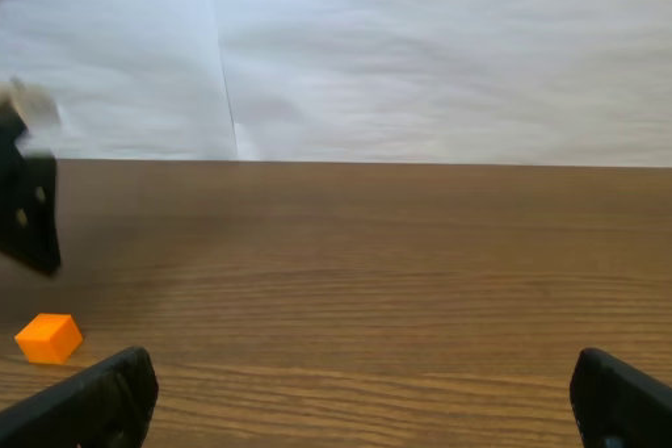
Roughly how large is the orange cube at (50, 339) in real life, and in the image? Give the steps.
Physical size ≈ 3.9 cm
Opposite edges: (32, 320), (67, 357)
Apparent size = √((67 - 32)² + (357 - 320)²) = 51 px
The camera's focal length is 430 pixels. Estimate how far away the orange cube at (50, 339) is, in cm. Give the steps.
Depth = focal length · physical size / apparent size = 430 · 3.9 / 51 = 32.9 cm
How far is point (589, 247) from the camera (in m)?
0.447
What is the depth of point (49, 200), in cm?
26.8
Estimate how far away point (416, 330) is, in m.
0.350
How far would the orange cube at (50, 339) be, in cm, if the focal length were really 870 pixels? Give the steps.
Depth = focal length · physical size / apparent size = 870 · 3.9 / 51 = 66.5 cm
